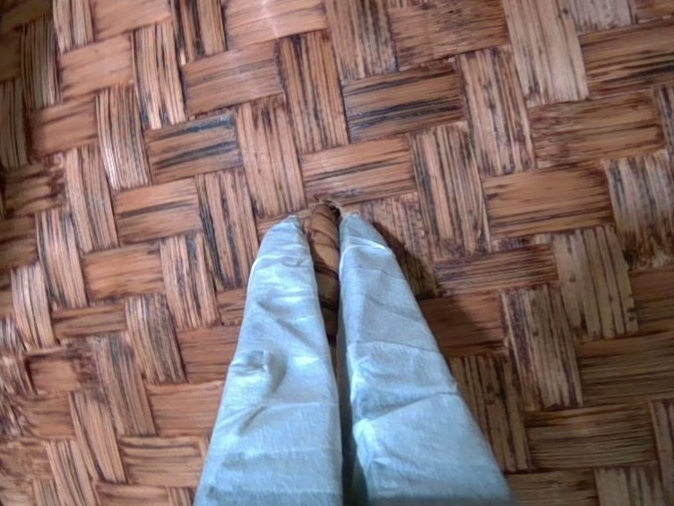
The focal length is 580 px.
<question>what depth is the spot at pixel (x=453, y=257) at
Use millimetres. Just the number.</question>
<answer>163</answer>
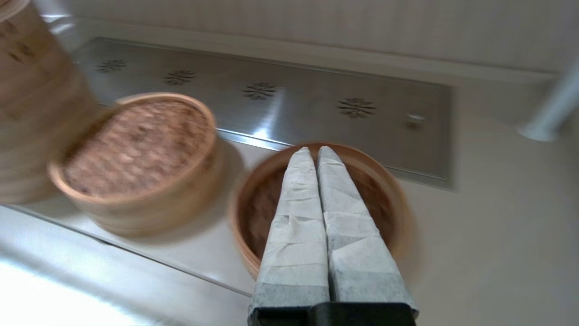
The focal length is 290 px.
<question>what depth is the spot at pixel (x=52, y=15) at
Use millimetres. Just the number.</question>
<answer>1134</answer>
